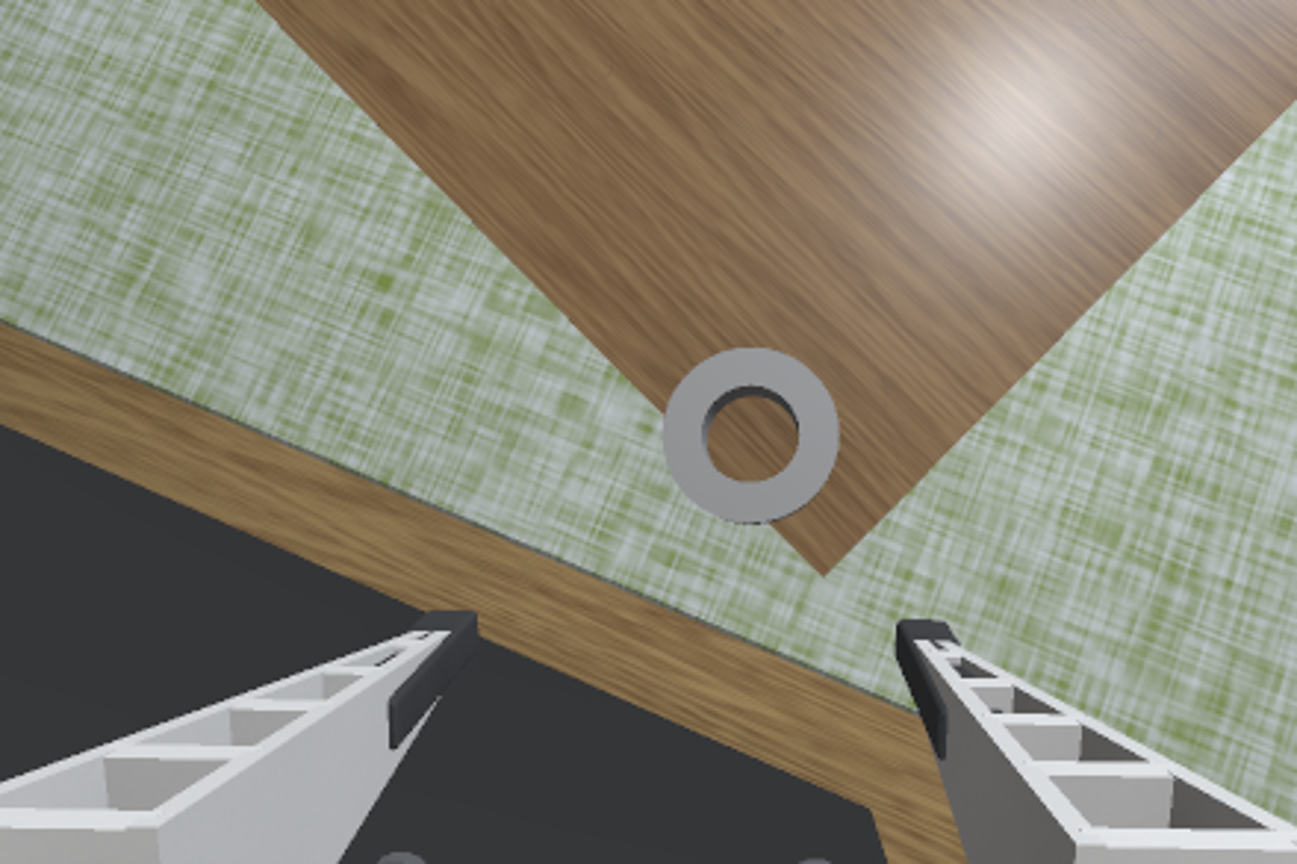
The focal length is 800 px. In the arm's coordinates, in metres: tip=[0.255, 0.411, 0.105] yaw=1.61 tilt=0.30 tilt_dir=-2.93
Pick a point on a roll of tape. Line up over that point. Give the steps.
Roll of tape: pixel (747, 384)
Where the gripper would land: (732, 597)
Gap right in the image ≈ 0.005 m
Gap up in the image ≈ 0.070 m
Image right, in the arm's axes = (cos(yaw), sin(yaw)) = (cos(1.61), sin(1.61)) = (-0.039, 0.999)
Image up, in the arm's axes = (-sin(yaw), cos(yaw)) = (-0.999, -0.039)
Move = gap right × image right + gap up × image up = 0.005 × (-0.039, 0.999) + 0.070 × (-0.999, -0.039) = (-0.070, 0.002) m
Goal = tip + move = (0.255, 0.411) + (-0.070, 0.002) = (0.185, 0.413) m
Length of the move = √((-0.070)² + 0.002²) = 0.070 m
Lined up before moving (within 0.02 m)? 0.070 ≥ 0.02, so no
